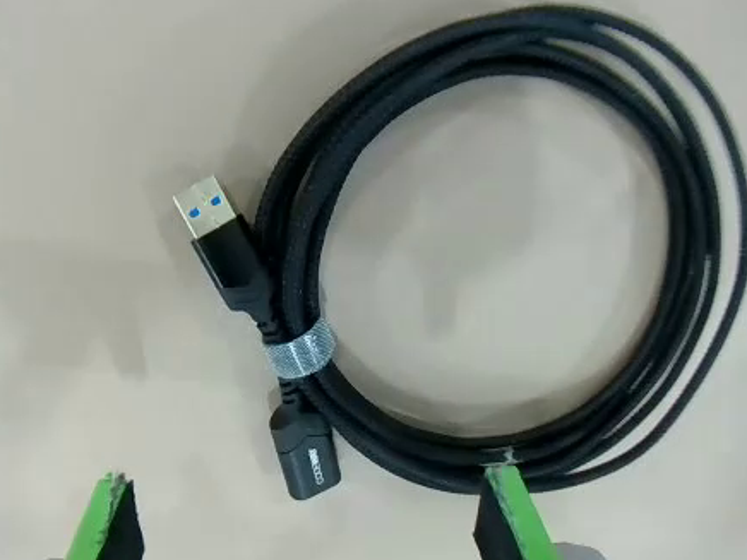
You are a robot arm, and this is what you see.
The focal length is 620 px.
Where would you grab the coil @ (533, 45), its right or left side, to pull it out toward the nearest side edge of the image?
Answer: Right
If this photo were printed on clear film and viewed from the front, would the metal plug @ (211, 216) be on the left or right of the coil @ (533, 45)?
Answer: Left
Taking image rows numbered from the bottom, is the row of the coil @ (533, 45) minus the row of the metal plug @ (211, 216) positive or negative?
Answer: Positive
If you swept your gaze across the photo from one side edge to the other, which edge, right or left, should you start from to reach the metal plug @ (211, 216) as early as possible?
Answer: Left
